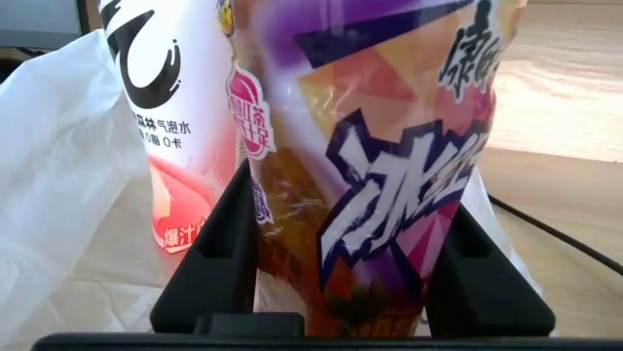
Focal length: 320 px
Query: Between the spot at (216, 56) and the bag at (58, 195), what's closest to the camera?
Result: the spot at (216, 56)
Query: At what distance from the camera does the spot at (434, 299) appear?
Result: 8.5 cm
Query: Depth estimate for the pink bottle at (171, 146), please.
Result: 13.0 cm
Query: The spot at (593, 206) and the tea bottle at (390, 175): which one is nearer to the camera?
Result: the tea bottle at (390, 175)
